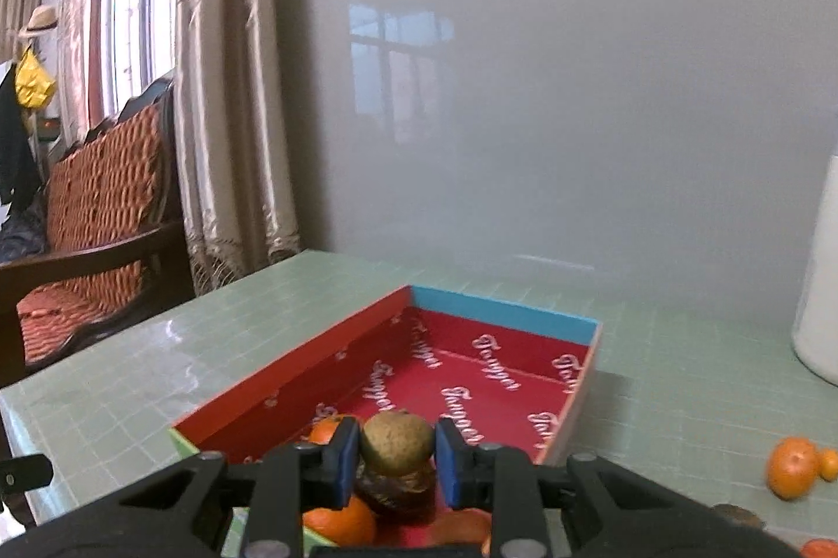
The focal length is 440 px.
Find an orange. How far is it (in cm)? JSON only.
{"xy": [350, 526], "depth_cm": 18.0}
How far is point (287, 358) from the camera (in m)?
0.27
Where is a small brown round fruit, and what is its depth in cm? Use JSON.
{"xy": [395, 442], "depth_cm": 12.4}
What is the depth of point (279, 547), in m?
0.06
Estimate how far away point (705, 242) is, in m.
0.40
